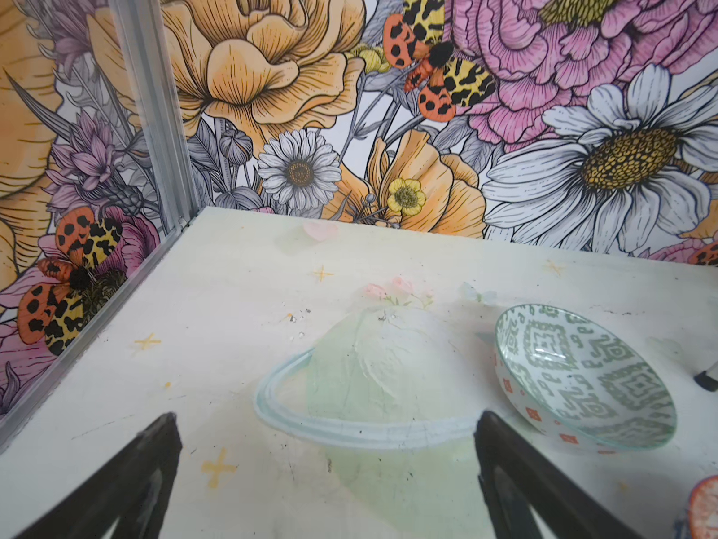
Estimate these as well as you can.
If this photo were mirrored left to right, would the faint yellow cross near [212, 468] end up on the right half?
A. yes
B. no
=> A
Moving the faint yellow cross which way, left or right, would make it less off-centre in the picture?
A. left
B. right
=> B
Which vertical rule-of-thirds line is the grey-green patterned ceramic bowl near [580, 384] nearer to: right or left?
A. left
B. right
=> B
